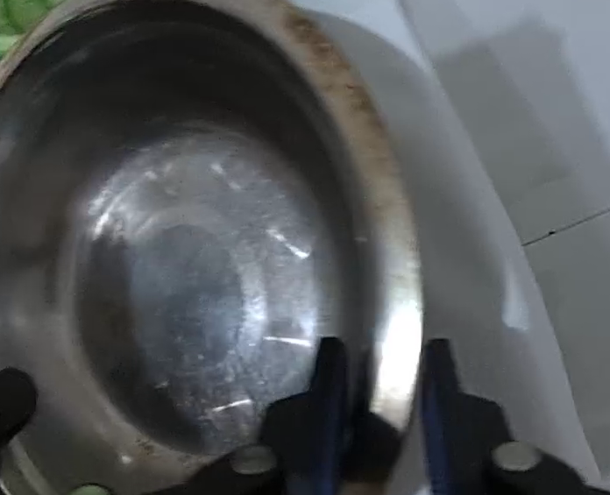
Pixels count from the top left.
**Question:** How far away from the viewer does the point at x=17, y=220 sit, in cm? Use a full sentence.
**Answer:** The camera is separated from the point at x=17, y=220 by 18.7 cm.

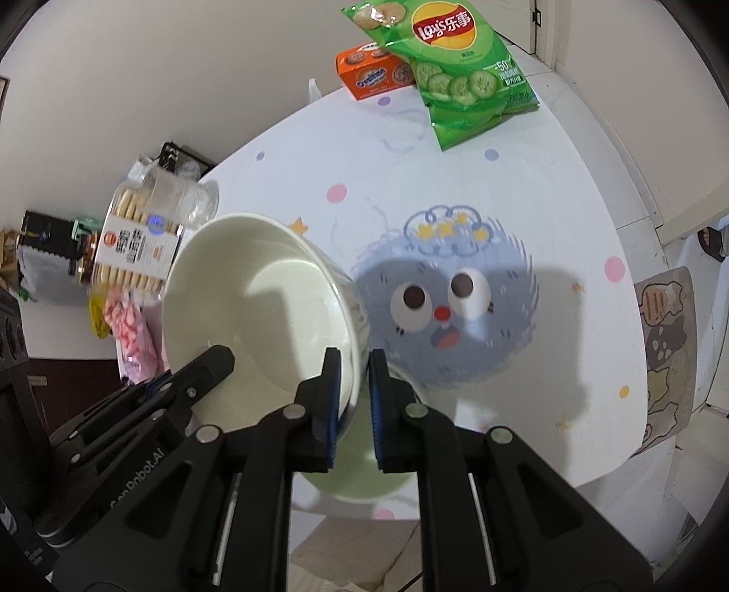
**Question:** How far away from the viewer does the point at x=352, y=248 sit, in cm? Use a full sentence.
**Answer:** The camera is separated from the point at x=352, y=248 by 28.7 cm.

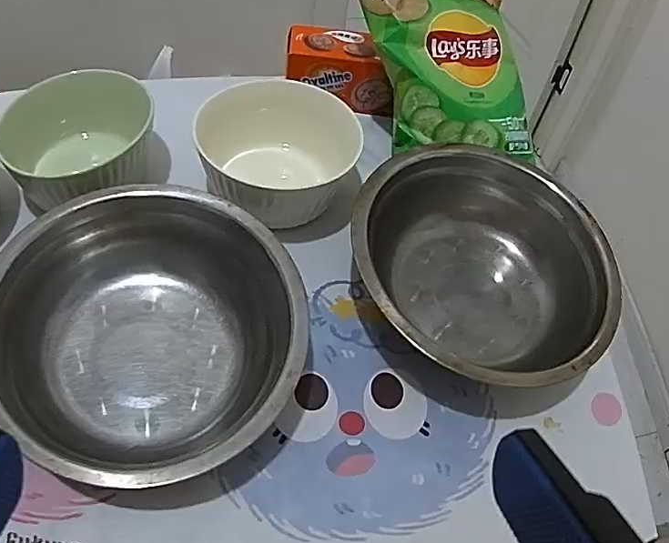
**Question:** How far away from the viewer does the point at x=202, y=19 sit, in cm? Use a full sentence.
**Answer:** The camera is separated from the point at x=202, y=19 by 100.5 cm.

